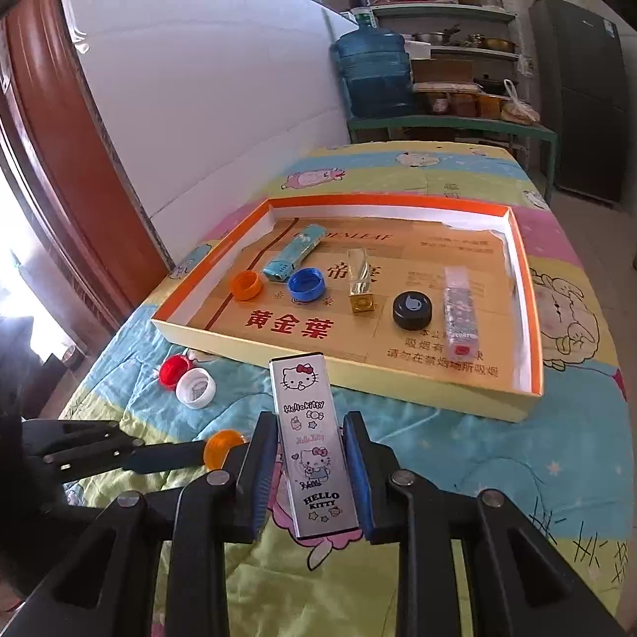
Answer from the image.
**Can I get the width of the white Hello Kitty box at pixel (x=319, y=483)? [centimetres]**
2.2 centimetres

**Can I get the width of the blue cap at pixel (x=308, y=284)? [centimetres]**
3.1 centimetres

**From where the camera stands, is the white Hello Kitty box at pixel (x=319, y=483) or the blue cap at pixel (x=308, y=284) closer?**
The white Hello Kitty box

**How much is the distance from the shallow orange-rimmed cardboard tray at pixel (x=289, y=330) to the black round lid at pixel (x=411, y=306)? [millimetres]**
95 millimetres

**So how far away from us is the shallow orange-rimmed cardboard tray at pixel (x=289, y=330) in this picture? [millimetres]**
237 millimetres

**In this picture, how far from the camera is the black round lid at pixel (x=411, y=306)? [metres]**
0.206 metres

